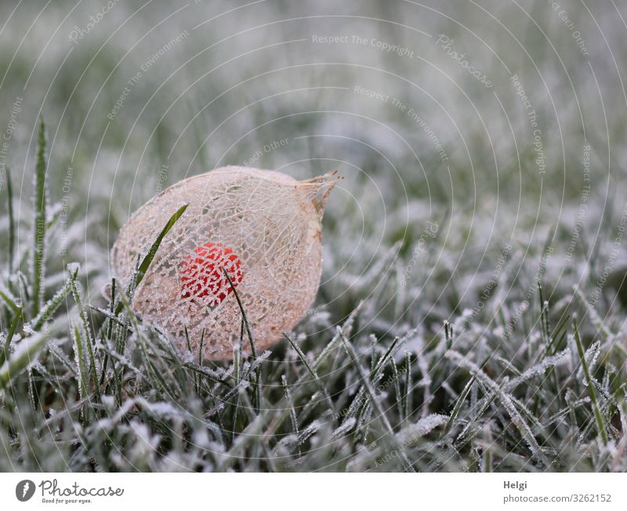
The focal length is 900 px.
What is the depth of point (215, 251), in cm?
17.9
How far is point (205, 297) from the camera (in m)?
0.179
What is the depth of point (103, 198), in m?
0.265
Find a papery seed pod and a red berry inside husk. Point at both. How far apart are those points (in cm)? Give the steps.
Papery seed pod: pixel (232, 244), depth ≈ 17.9 cm
Red berry inside husk: pixel (210, 273), depth ≈ 17.9 cm
Difference in the image plane ≈ 0.7 cm
Depth difference = 17.9 - 17.9 = 0.0 cm
Distance = √(difference in the image plane² + depth difference²) = √(0.7² + 0.0²) = 0.7 cm
